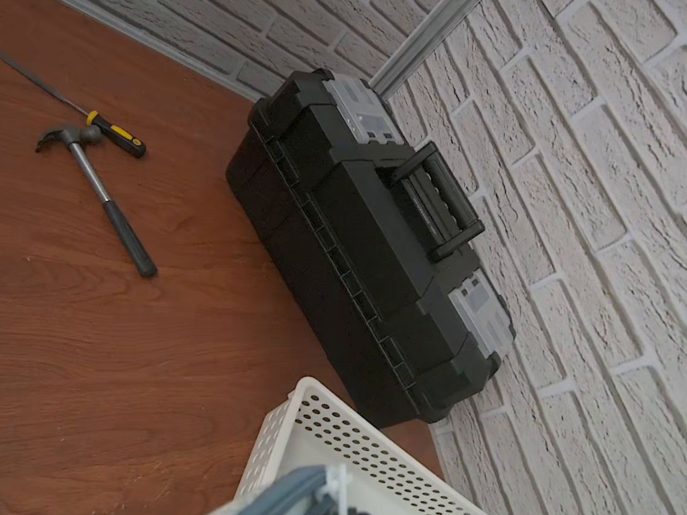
Looking at the toolbox at <353, 237>, how wide is it? Tell me briefly.
Answer:
From the image, the width of the toolbox at <353, 237> is estimated at 24.6 cm.
Please compute the straight-line distance between the toolbox at <353, 237> and the hammer at <107, 201>. Tell me briefly.
Answer:
Measured point to point, the toolbox at <353, 237> and the hammer at <107, 201> are 25.6 cm apart.
From the image, estimate how long the toolbox at <353, 237> really is. Tell me briefly.
Answer:
The actual length of the toolbox at <353, 237> is close to 39.1 cm.
the depth at the hammer at <107, 201>? Tell me briefly.
Answer:
In this image, the depth of the hammer at <107, 201> is roughly 40.4 cm.
